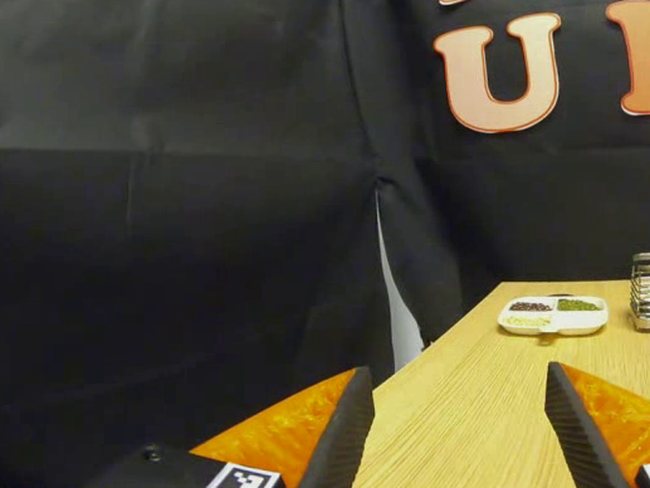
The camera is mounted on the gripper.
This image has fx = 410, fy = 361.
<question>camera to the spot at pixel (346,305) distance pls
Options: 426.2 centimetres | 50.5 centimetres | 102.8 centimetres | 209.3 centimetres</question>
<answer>102.8 centimetres</answer>
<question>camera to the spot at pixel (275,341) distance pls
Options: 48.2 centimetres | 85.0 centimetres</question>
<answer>85.0 centimetres</answer>
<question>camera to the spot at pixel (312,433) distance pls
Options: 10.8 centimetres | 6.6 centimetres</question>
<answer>10.8 centimetres</answer>
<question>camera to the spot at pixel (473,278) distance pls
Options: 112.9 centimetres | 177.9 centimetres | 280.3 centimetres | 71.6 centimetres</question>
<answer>112.9 centimetres</answer>
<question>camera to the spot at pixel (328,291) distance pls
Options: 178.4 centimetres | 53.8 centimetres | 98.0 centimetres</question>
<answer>98.0 centimetres</answer>
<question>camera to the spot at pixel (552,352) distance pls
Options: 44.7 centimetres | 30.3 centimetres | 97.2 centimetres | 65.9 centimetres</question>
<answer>44.7 centimetres</answer>
